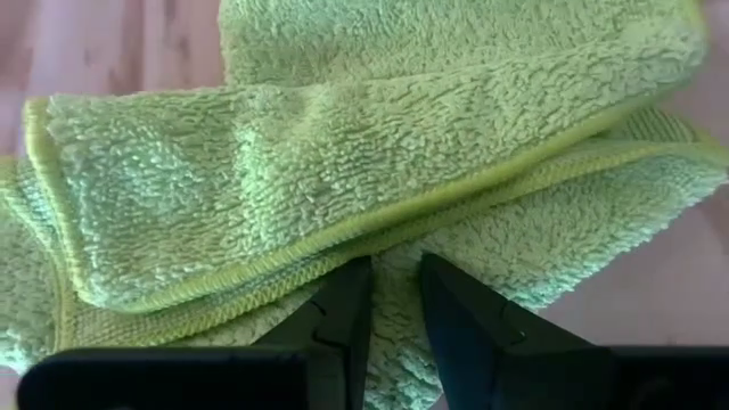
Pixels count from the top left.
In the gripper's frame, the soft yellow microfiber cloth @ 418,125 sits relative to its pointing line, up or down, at 41 mm up.
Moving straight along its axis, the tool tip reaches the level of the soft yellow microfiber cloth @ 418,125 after 15 mm.
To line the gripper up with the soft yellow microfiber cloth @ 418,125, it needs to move 5 mm right.
